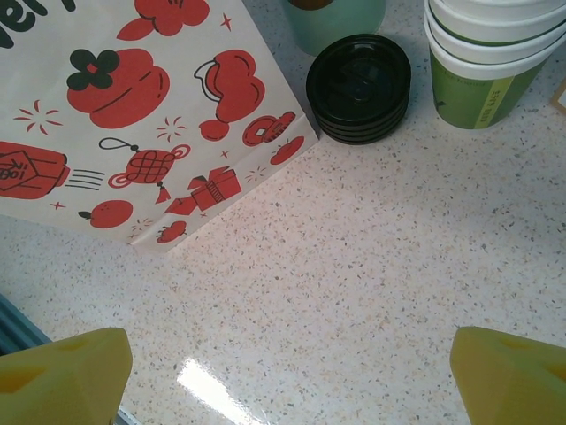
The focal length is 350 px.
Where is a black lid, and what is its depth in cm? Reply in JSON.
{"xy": [358, 80], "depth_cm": 31.6}
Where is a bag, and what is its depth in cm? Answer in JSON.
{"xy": [148, 111], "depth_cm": 22.0}
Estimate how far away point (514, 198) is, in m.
0.283
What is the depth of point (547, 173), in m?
0.280
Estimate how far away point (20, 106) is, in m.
0.177
